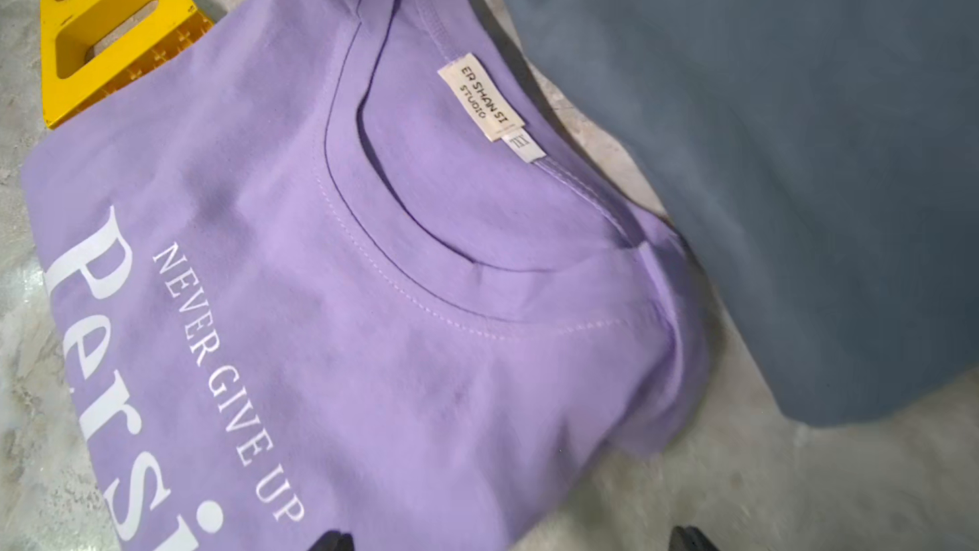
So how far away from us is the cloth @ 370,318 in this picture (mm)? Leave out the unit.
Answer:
168
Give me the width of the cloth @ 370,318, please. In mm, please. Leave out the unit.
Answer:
229
